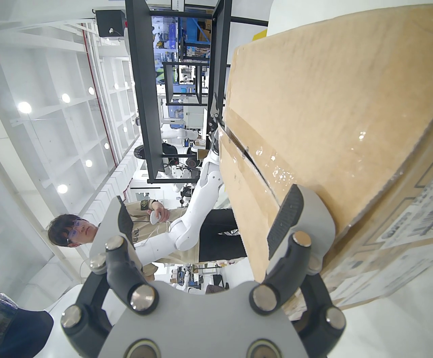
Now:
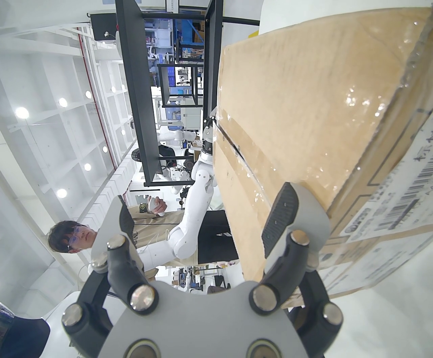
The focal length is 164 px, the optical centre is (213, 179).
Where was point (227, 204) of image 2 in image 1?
[235, 202]
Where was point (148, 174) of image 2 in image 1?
[152, 171]
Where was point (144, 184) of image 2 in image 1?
[148, 181]
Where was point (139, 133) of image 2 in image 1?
[144, 130]
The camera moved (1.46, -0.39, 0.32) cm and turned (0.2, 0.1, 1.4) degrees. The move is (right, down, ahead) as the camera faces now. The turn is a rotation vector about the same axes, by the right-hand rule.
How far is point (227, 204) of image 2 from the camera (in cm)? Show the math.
Same point in image 1: (235, 202)
Lens distortion: small
Corrected for the turn = (235, 202) rotated by (-0.2, -0.1, -1.4) degrees = (235, 202)
Disparity in x = 235 - 227 = 8 px, too small to triangulate
Depth: about 27.4 cm
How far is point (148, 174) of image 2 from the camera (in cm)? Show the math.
Same point in image 1: (152, 171)
Lens distortion: small
Corrected for the turn = (152, 171) rotated by (-0.2, -0.1, -1.4) degrees = (152, 173)
Disparity in x = 152 - 148 = 4 px, too small to triangulate
Depth: about 78.4 cm
